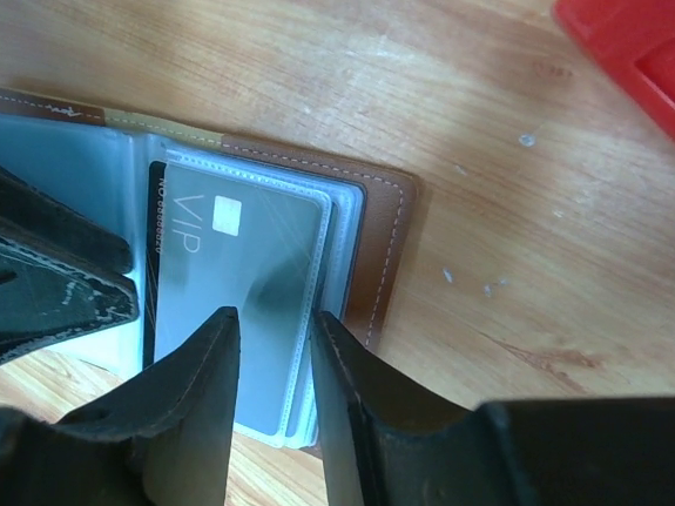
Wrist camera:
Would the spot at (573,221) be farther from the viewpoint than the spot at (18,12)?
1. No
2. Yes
1
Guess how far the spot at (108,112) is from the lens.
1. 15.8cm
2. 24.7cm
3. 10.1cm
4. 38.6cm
1
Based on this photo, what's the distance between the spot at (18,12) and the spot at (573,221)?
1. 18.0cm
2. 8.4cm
1
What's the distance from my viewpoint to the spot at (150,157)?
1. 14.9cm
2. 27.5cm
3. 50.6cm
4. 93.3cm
1
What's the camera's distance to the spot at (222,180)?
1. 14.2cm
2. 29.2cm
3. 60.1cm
1
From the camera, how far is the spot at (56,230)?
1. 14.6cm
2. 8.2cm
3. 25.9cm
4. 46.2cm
1
